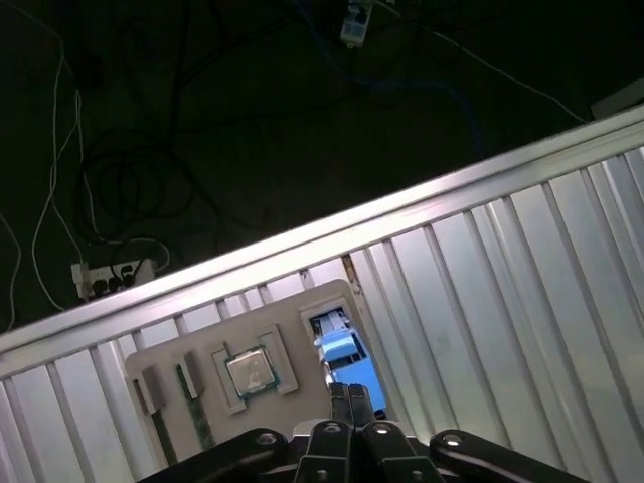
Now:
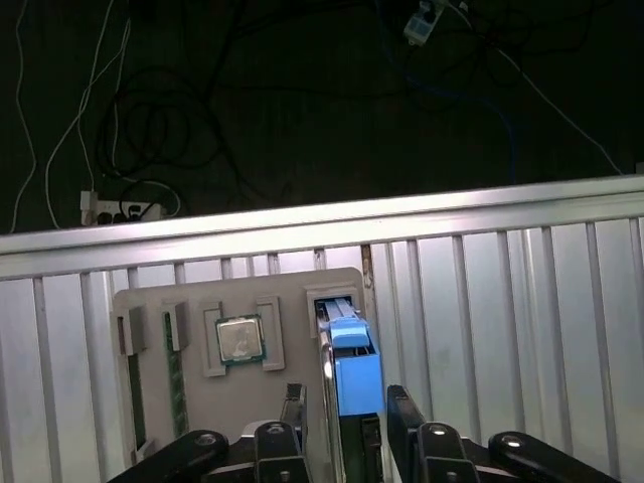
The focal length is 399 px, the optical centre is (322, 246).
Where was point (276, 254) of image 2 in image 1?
[265, 284]
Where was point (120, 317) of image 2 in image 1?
[135, 380]
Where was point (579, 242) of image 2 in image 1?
[539, 203]
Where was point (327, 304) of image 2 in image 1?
[321, 320]
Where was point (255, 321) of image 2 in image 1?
[260, 352]
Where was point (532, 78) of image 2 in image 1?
[473, 51]
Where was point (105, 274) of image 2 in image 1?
[111, 343]
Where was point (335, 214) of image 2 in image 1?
[310, 234]
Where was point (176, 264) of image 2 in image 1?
[175, 317]
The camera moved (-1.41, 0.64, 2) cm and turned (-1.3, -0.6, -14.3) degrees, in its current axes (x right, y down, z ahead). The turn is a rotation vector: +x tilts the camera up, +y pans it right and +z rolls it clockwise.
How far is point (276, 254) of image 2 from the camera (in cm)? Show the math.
In image 1: (265, 284)
Lens distortion: small
Corrected for the turn = (265, 284) rotated by (1.3, 0.6, 14.3) degrees = (263, 260)
Parallax in x = 263 - 276 = -13 px
Pixels from centre = 263 - 322 = -59 px
Depth = (focal length × move right - pixels from centre × move ahead) / parallax = (399 × (-1.41) - (-59) × 2) / (-13) = (-562.59 - (-118)) / (-13) = -444.59 / (-13) = 34.2 cm
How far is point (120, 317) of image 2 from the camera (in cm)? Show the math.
In image 1: (135, 380)
Lens distortion: small
Corrected for the turn = (135, 380) rotated by (1.3, 0.6, 14.3) degrees = (115, 320)
Parallax in x = 115 - 120 = -5 px, too small to triangulate
Depth by eye ≈ 30.5 cm
